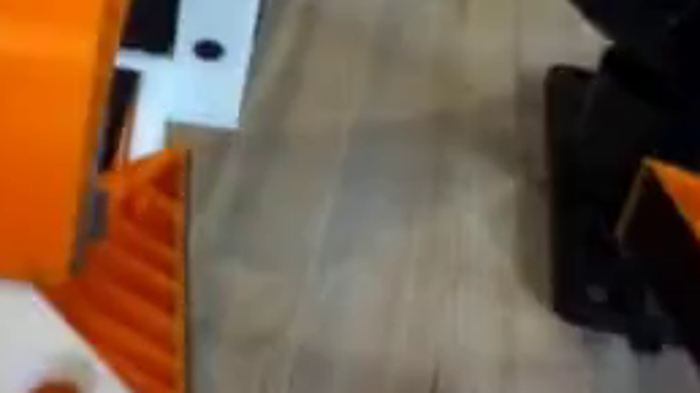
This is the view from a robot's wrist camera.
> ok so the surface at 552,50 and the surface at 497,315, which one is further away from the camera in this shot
The surface at 552,50 is further away.
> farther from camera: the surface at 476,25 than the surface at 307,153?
Yes
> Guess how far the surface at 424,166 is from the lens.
Somewhere near 0.499 m.
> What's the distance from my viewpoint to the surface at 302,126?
About 0.509 m from the camera.
